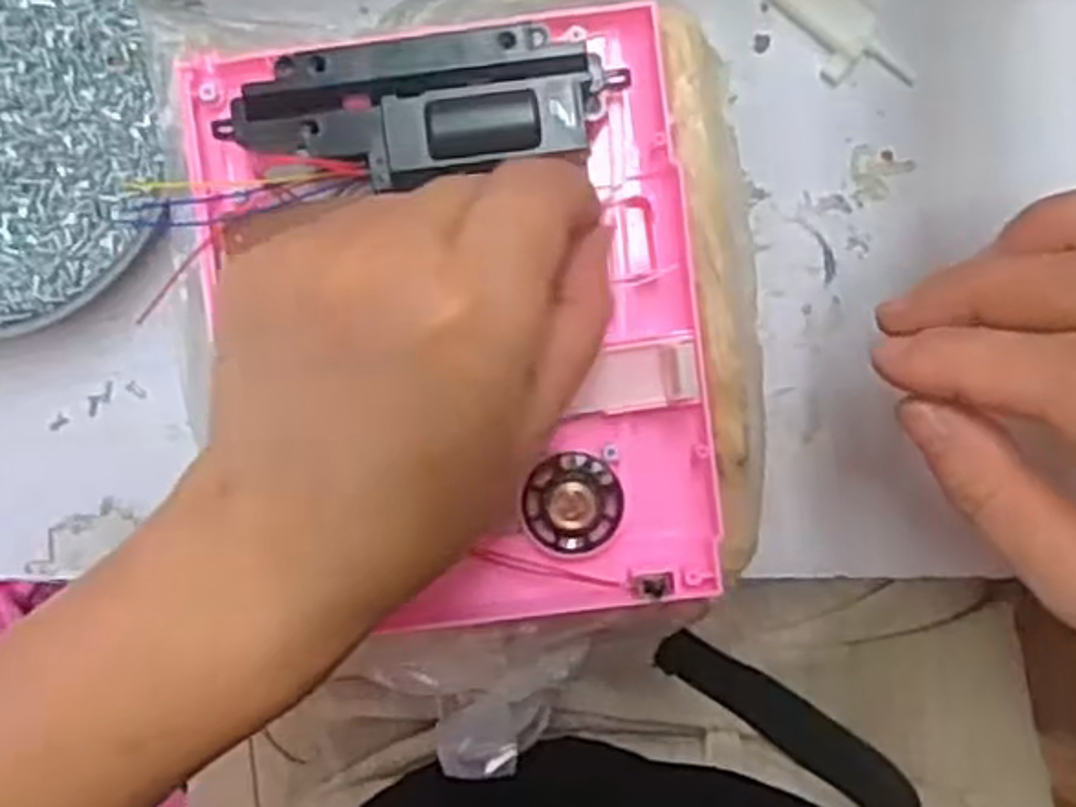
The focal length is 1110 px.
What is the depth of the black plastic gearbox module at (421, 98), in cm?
28.9
